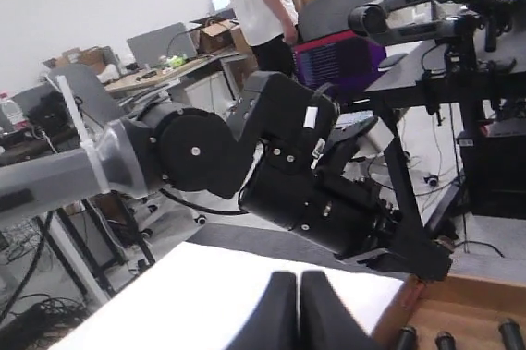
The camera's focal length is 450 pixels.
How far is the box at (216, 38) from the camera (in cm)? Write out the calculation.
Real size ≈ 21.1 cm
Edges: (211, 24), (221, 48)
Size in the image = sqrt((221 - 211)^2 + (48 - 24)^2) = 26 px
Distance = focal length * real size / size in the image = 450 * 21.1 / 26 = 365.2 cm
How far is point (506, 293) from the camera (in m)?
0.49
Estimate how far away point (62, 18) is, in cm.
423.8
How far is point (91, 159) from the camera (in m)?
0.36
